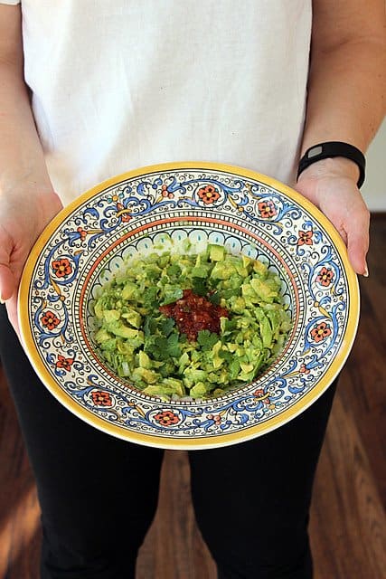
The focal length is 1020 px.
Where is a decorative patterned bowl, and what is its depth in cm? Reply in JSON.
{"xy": [203, 222], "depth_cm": 108.8}
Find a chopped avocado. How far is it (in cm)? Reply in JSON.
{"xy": [162, 337], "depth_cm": 100.8}
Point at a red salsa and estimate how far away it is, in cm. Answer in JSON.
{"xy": [194, 314], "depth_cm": 101.3}
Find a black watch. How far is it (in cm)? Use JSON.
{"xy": [332, 153], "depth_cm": 106.3}
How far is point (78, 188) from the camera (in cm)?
109.5
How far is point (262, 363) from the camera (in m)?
0.99
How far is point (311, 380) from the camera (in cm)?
95.0
